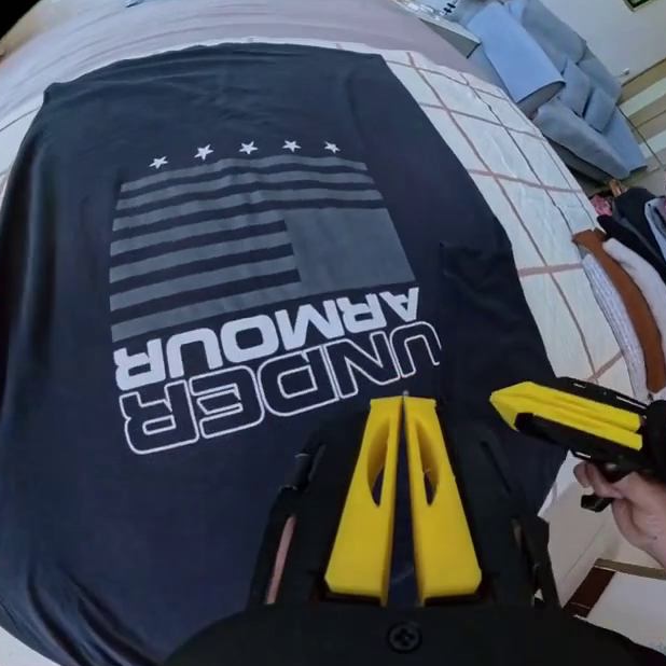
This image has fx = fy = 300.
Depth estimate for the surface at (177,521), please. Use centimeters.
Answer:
Roughly 15.6 centimeters
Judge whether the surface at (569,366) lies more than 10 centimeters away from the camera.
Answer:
Yes
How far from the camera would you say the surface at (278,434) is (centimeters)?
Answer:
Roughly 19.2 centimeters
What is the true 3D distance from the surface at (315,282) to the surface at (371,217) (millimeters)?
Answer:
Roughly 99 millimeters
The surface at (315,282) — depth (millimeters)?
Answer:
Roughly 242 millimeters
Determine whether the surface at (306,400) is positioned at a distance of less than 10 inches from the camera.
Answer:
Yes
